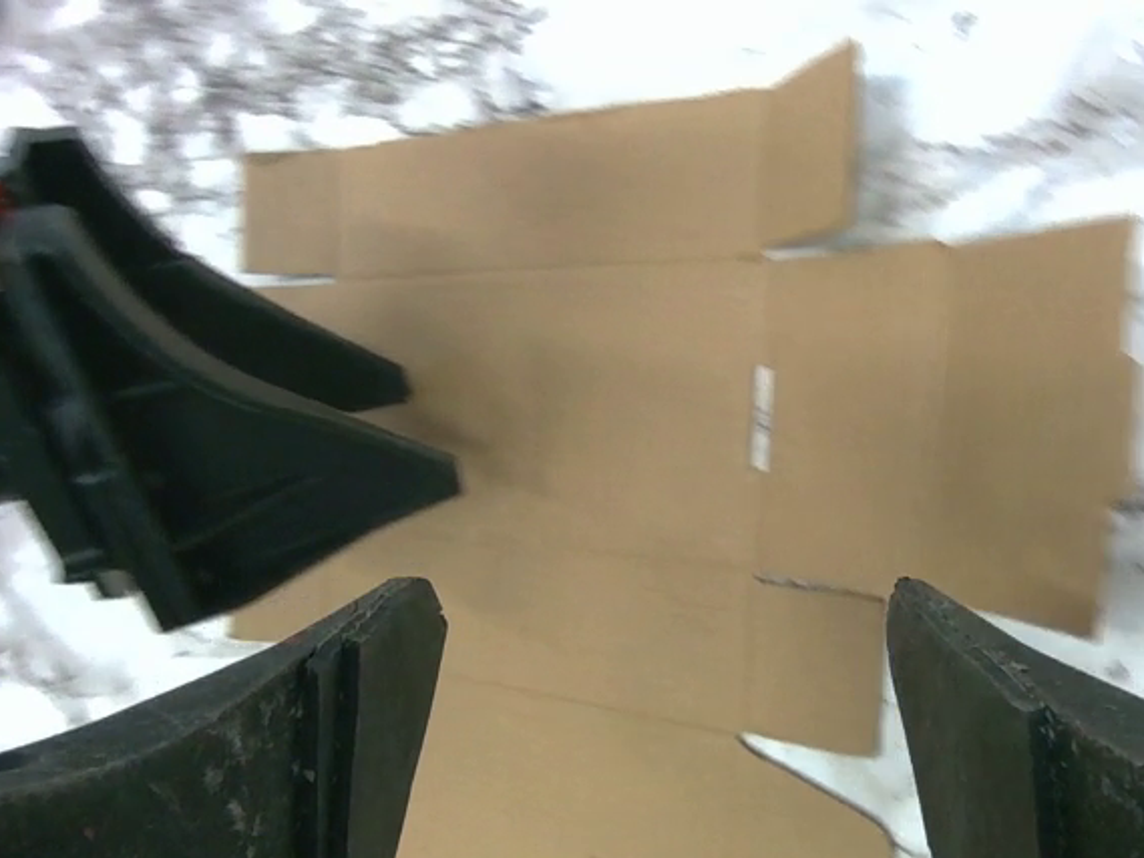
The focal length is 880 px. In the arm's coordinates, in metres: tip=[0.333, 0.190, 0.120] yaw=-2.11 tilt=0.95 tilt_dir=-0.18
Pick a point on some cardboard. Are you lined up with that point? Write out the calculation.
Cardboard: pixel (724, 416)
Going straight down, the gripper lands at: (847, 551)
Error right in the image ~ -0.036 m
Error up in the image ~ 0.039 m
Image right, in the arm's axes = (cos(yaw), sin(yaw)) = (cos(-2.11), sin(-2.11)) = (-0.513, -0.858)
Image up, in the arm's axes = (-sin(yaw), cos(yaw)) = (0.858, -0.513)
Move = error right * image right + error up * image up = -0.036 * (-0.513, -0.858) + 0.039 * (0.858, -0.513) = (0.052, 0.011) m
Target = tip + move = (0.333, 0.190) + (0.052, 0.011) = (0.385, 0.201) m
Distance to move = sqrt(0.052**2 + 0.011**2) = 0.053 m
Lined up (within 0.02 m)? 0.053 >= 0.02, so no
